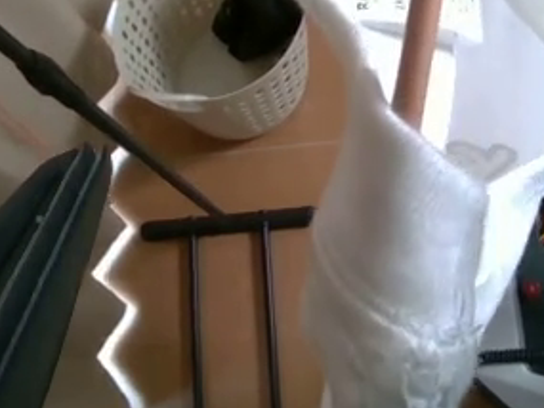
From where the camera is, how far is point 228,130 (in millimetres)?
1358

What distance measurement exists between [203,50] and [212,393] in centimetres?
79.8

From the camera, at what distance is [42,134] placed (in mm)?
1193

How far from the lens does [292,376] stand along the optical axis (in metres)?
1.307

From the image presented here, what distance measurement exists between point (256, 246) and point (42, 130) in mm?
506

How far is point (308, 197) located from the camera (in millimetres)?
1385

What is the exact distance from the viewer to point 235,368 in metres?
1.338

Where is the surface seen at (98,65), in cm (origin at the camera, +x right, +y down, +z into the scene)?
(-40.3, -32.3, 144.8)

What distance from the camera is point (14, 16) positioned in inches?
43.74

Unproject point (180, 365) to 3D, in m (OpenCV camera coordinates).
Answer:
(-0.199, 0.350, 1.370)

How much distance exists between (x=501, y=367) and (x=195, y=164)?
2.670 ft

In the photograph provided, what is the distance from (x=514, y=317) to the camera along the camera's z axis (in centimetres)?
99.5

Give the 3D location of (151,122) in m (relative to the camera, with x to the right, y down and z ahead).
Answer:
(-0.293, -0.199, 1.524)

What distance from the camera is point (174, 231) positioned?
1417 mm

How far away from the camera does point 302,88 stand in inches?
54.95

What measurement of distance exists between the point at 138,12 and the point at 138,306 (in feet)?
2.120

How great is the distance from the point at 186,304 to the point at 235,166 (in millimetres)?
331
